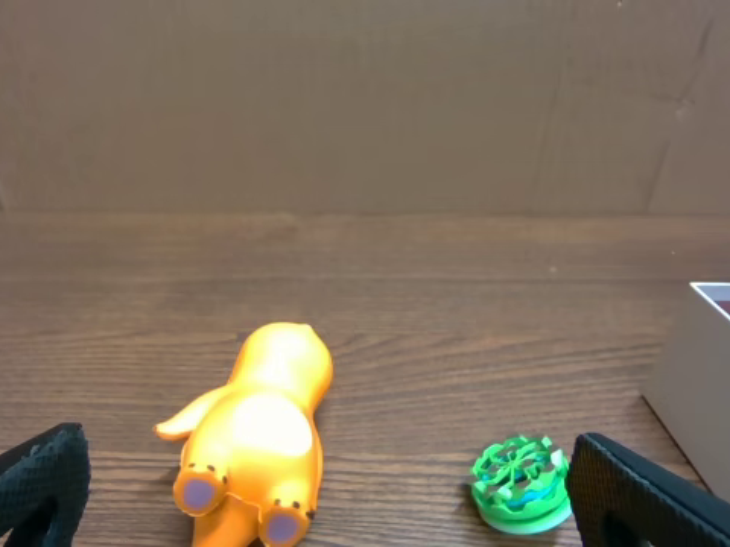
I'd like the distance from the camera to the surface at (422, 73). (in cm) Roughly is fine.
53
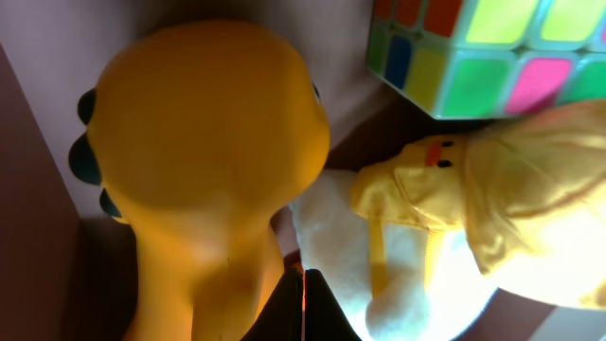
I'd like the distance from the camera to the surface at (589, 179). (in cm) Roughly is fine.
6
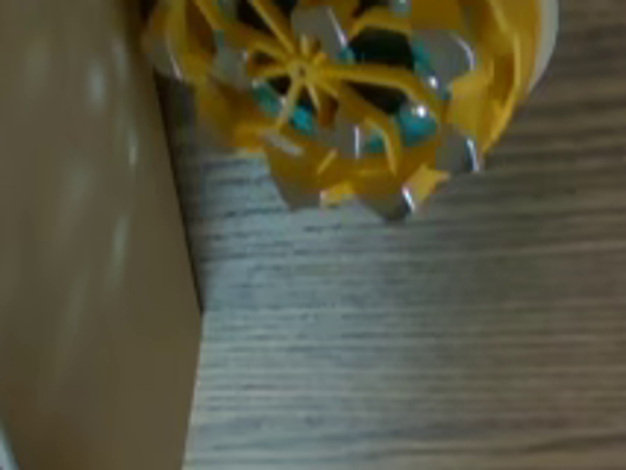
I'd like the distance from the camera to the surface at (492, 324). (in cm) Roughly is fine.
19
